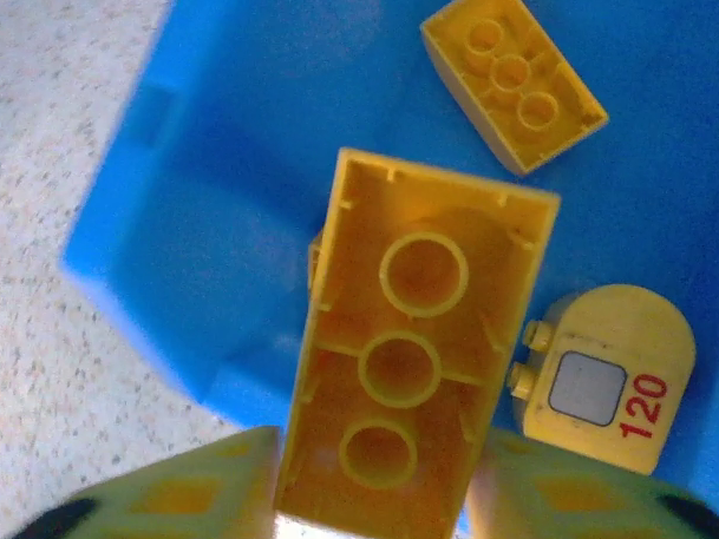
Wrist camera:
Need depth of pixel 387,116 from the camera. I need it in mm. Pixel 387,116 appears at a camera distance of 177 millimetres.
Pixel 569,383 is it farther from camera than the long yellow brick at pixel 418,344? Yes
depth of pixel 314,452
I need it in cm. In camera coordinates, pixel 314,452 has a depth of 8.4 centimetres.
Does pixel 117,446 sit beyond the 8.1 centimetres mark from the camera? Yes
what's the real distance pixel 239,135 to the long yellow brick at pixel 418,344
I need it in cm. The actual distance between pixel 239,135 and the long yellow brick at pixel 418,344 is close to 5.9 centimetres.
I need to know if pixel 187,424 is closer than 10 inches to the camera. Yes
